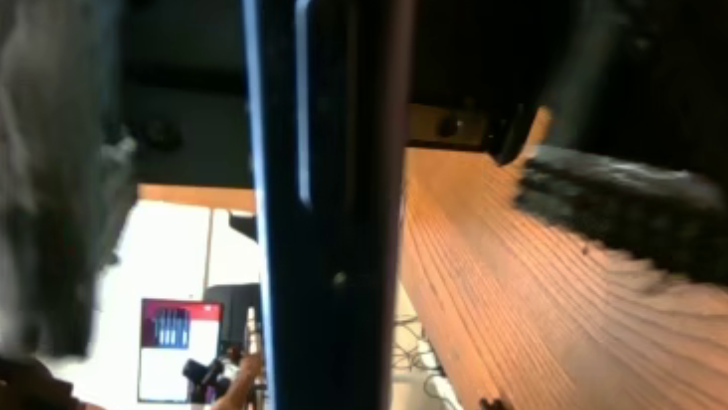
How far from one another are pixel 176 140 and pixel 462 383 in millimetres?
578

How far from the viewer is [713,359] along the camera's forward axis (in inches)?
13.67

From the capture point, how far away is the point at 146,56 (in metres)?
0.111

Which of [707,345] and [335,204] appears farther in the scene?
[707,345]

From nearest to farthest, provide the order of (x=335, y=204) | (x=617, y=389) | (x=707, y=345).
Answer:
(x=335, y=204) → (x=707, y=345) → (x=617, y=389)

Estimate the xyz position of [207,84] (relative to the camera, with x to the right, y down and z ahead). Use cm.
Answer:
(-2.7, -2.1, 11.4)

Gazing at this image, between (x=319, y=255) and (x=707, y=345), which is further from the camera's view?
(x=707, y=345)

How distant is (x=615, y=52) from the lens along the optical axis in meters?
0.114

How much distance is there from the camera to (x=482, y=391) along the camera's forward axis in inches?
23.80

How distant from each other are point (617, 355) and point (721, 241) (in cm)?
36.8

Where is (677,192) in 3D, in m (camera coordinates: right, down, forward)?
(0.046, -0.002, 0.096)

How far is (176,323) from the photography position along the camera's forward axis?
244.9cm

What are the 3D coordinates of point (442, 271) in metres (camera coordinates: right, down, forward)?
(0.089, 0.077, 0.737)

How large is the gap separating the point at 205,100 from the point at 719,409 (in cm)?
33.5

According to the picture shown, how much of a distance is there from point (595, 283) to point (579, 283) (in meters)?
0.019

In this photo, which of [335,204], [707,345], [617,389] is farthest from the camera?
[617,389]

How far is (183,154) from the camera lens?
12.0 centimetres

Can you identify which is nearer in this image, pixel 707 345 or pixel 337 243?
pixel 337 243

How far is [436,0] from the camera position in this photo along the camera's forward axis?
0.131 meters

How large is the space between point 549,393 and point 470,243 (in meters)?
0.211

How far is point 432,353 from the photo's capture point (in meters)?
0.734

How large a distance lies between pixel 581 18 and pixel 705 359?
29.6cm

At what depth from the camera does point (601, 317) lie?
1.461 ft
